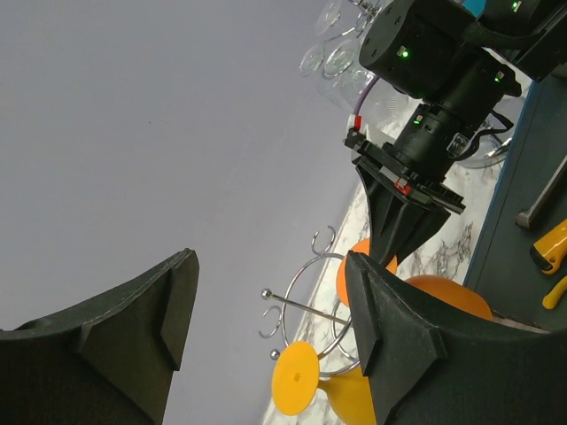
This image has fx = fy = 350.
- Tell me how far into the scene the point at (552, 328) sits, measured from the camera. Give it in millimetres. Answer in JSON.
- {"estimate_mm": 390}
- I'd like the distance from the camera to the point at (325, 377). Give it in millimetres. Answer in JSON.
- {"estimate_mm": 400}
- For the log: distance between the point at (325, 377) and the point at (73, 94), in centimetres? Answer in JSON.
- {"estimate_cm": 60.2}
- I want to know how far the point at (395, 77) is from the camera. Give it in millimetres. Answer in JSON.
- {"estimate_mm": 280}
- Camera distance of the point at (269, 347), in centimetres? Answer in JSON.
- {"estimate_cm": 80.7}
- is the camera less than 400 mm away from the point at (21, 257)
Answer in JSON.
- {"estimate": false}
